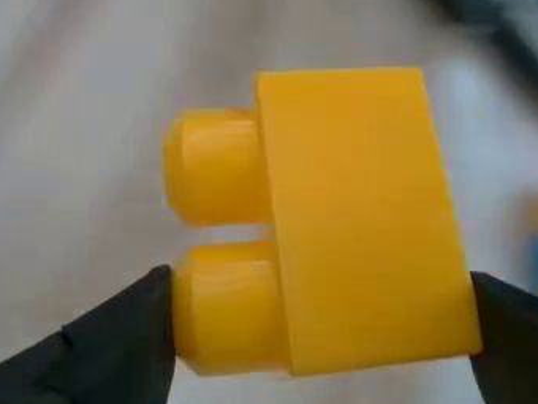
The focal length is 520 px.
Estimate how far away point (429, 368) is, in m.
0.301
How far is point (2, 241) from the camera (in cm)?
18.2
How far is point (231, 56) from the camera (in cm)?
27.8
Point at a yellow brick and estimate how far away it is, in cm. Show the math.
Position in the image: (322, 217)
Endpoints: (308, 72), (330, 373)
Size in the image = √((330 - 308)² + (373 - 72)²) = 302 px
True size ≈ 6.2 cm
Distance from the camera = focal length · true size / size in the image = 520 · 6.2 / 302 = 10.7 cm
